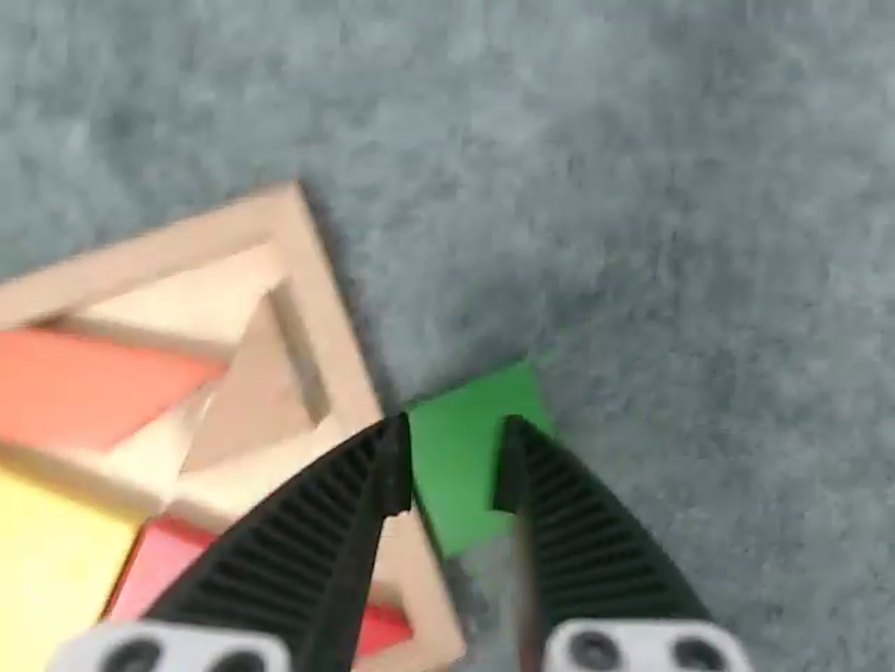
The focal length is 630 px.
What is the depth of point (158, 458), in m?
0.156
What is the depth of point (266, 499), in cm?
9.8
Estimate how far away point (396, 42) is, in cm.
15.9
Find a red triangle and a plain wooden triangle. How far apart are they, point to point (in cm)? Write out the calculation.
Red triangle: at (76, 391), depth ≈ 15.4 cm
Plain wooden triangle: at (256, 409), depth ≈ 15.8 cm
Gap across the image ≈ 4.3 cm
Depth gap = 15.8 − 15.4 = 0.4 cm
Straight-line distance = √(gap across the image² + depth gap²) = √(4.3² + 0.4²) = 4.3 cm
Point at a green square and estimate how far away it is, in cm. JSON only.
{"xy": [455, 426], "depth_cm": 15.4}
